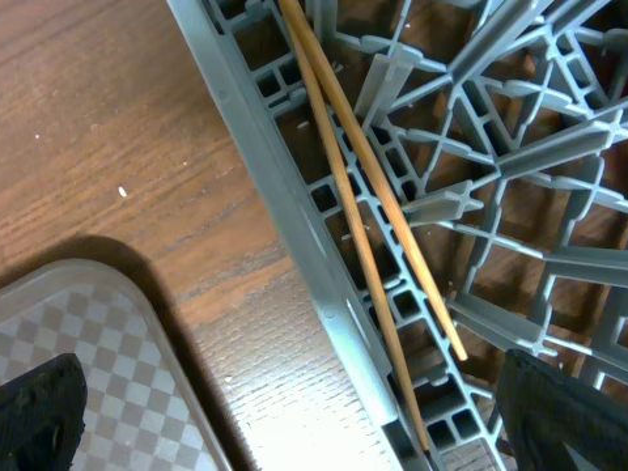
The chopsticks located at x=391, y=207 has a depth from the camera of 21cm.
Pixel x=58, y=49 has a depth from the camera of 24cm.
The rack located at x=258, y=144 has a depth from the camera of 14cm.
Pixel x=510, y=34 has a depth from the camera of 17cm.
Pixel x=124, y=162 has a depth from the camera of 24cm.
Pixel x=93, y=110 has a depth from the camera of 24cm.
